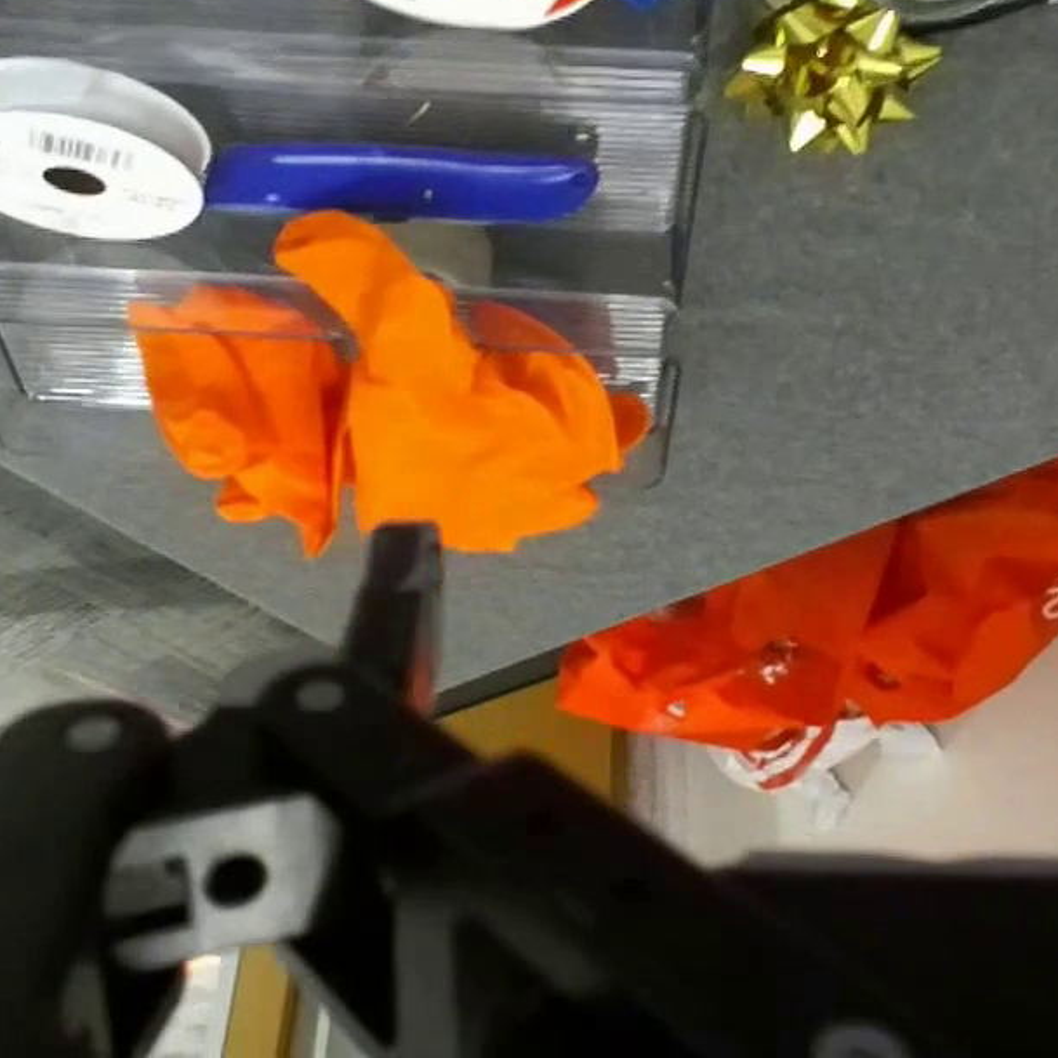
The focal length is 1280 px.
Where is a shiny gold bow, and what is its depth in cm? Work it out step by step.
Pixel: (827, 70)
Edge pixels: (770, 114), (877, 5)
Size in pixels = sqrt((877 - 770)^2 + (114 - 5)^2) = 153 px
Physical size ≈ 5.2 cm
Distance from the camera = focal length * physical size / size in pixels = 1280 * 5.2 / 153 = 43.5 cm
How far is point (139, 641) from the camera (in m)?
2.107
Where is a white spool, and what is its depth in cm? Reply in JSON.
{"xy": [72, 148], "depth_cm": 39.9}
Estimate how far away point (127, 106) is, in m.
0.393
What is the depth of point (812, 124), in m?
0.444
